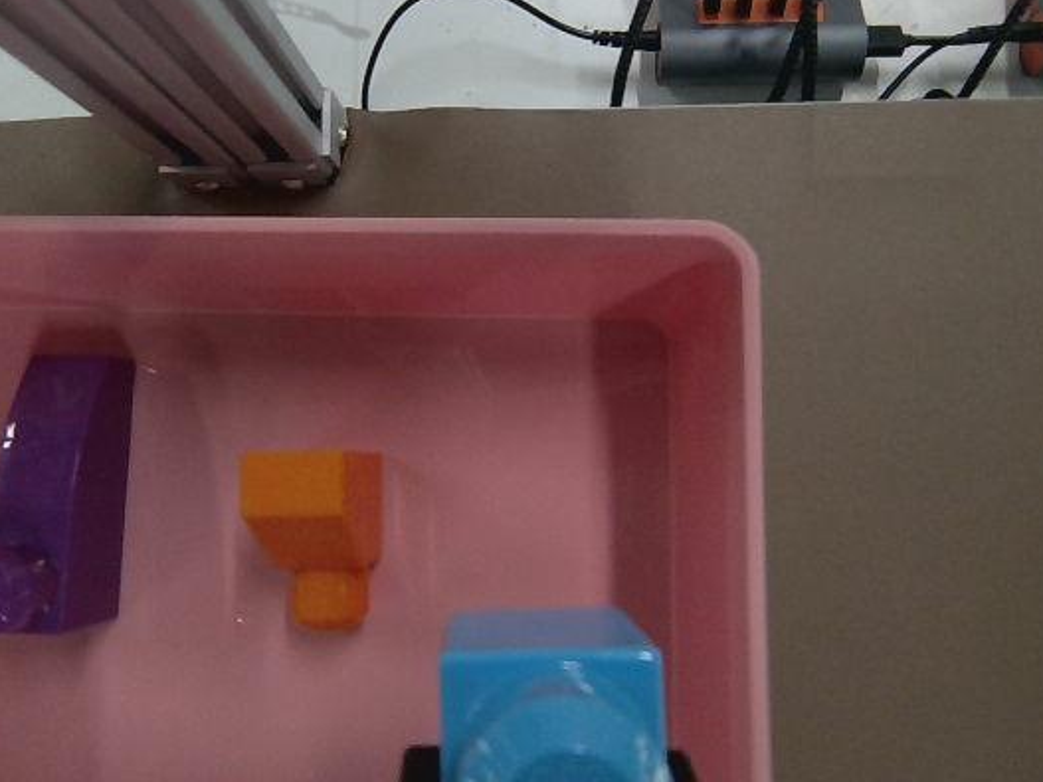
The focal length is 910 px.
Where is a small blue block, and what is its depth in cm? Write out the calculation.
Position in the image: (549, 693)
Edge pixels: (442, 694), (663, 694)
Span in pixels = 663 - 442 = 221 px
Actual span ≈ 3.6 cm
Distance from the camera = focal length · actual span / span in pixels = 910 · 3.6 / 221 = 14.8 cm
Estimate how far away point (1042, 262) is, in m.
0.324
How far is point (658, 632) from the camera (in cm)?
31.4
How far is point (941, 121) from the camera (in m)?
0.335
